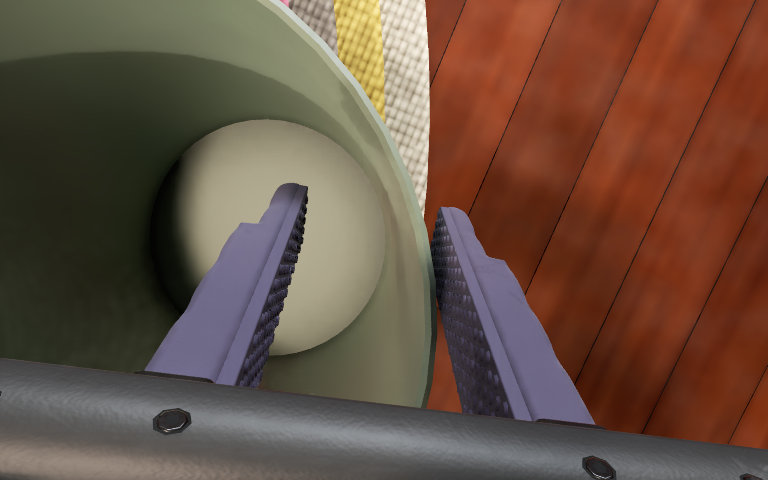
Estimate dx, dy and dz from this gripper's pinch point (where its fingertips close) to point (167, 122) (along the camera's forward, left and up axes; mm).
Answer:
(187, 157, 82)

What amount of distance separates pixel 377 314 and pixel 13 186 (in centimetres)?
24.0

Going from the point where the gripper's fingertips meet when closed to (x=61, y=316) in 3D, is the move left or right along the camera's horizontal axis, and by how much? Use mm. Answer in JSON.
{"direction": "left", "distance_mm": 210}

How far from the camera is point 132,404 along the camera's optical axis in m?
0.070

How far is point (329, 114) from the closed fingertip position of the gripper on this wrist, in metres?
0.116

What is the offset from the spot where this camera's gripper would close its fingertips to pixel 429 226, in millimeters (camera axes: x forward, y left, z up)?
(266, -47, 6)

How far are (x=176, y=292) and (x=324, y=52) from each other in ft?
1.218

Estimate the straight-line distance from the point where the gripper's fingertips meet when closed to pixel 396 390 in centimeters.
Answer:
7.0

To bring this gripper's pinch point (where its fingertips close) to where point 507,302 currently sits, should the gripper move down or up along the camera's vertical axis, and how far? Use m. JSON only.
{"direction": "down", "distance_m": 0.023}

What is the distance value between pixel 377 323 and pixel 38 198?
0.230 meters

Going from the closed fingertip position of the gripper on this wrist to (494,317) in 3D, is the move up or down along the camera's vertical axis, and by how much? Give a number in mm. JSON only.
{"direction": "down", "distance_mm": 25}

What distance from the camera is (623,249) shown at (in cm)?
47.2

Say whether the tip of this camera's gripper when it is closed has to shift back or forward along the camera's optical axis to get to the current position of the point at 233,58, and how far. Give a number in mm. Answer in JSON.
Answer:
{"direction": "forward", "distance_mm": 74}

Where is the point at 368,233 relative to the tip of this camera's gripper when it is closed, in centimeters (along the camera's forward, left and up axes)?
(25.9, 0.8, -0.1)

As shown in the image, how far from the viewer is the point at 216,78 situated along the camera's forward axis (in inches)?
13.13

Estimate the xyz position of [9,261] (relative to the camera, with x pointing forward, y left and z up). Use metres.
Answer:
(0.316, 0.225, -0.013)

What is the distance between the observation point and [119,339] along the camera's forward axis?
39.1 cm

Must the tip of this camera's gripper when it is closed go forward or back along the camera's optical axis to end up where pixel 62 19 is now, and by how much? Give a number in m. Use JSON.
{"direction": "forward", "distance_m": 0.022}

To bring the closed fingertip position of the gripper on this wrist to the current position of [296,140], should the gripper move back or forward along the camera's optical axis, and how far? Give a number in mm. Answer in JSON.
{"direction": "forward", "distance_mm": 253}

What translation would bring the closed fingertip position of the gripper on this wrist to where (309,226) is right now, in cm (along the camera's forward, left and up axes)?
(26.0, 6.1, 0.6)
